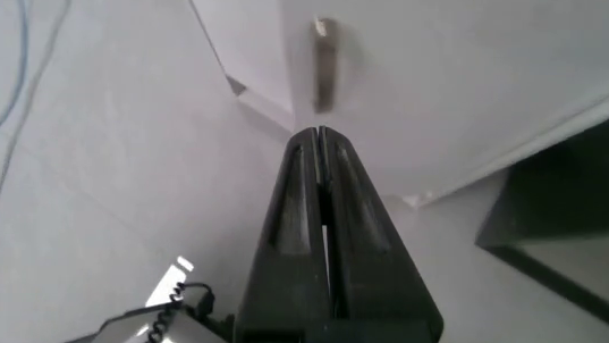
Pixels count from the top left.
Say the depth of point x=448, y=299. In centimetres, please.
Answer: 93.8
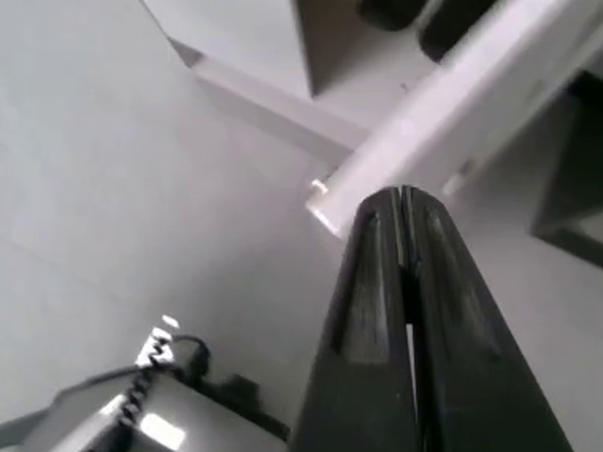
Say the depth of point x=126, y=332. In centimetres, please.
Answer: 106.5
